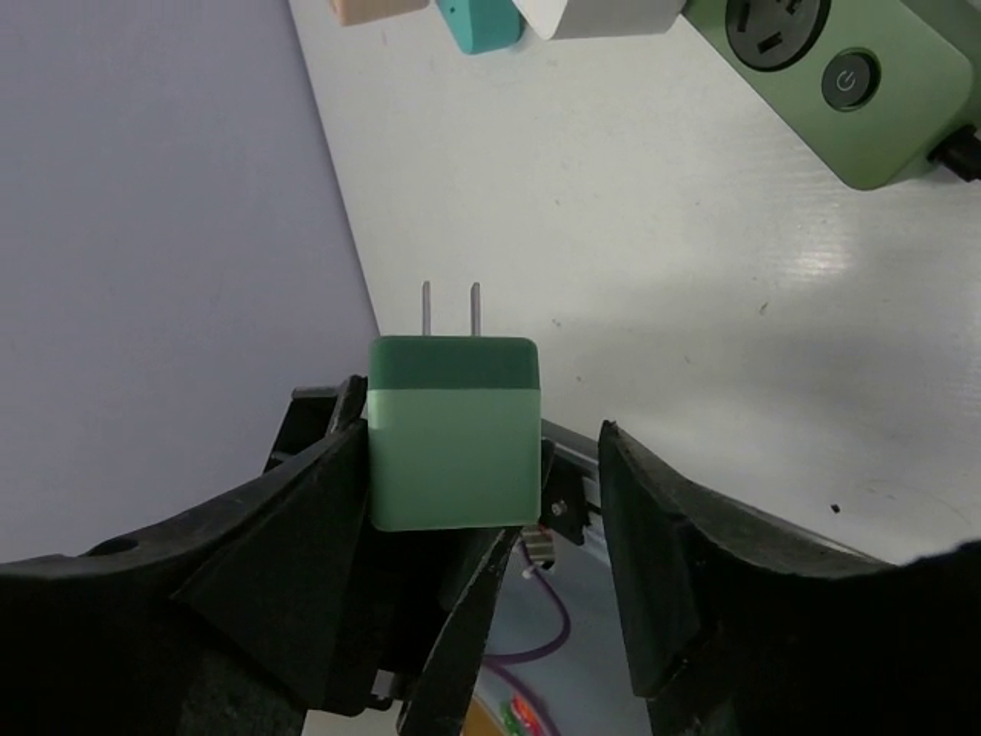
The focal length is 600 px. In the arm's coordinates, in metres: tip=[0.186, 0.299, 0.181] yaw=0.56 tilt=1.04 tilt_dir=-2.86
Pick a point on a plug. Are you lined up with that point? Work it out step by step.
Plug: pixel (456, 436)
Spot straight below the gripper: (884, 270)
Error right in the image: about 0.005 m, after correcting for the viewing angle (in raw pixels, the point is left of the landing spot)
Error up in the image: about 0.010 m, after correcting for the viewing angle (in raw pixels, the point is below the landing spot)
Image right, in the arm's axes = (cos(yaw), sin(yaw)) = (cos(0.56), sin(0.56)) = (0.847, 0.531)
Image up, in the arm's axes = (-sin(yaw), cos(yaw)) = (-0.531, 0.847)
Move = error right * image right + error up * image up = 0.005 * (0.847, 0.531) + 0.010 * (-0.531, 0.847) = (-0.001, 0.011) m
New position = tip + move = (0.186, 0.299) + (-0.001, 0.011) = (0.185, 0.310) m
Length of the move = sqrt((-0.001)^2 + 0.011^2) = 0.011 m
Lined up (within 0.02 m)? 0.011 < 0.02, so yes
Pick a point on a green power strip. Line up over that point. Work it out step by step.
Green power strip: pixel (834, 77)
Spot straight below the gripper: (884, 270)
Error right in the image: about -0.022 m
Error up in the image: about 0.065 m
Image right, in the arm's axes = (cos(yaw), sin(yaw)) = (cos(0.56), sin(0.56)) = (0.847, 0.531)
Image up, in the arm's axes = (-sin(yaw), cos(yaw)) = (-0.531, 0.847)
Move = error right * image right + error up * image up = -0.022 * (0.847, 0.531) + 0.065 * (-0.531, 0.847) = (-0.053, 0.043) m
New position = tip + move = (0.186, 0.299) + (-0.053, 0.043) = (0.133, 0.342) m
Length of the move = sqrt((-0.053)^2 + 0.043^2) = 0.068 m
Lined up already (within 0.02 m)? 0.068 >= 0.02, so no
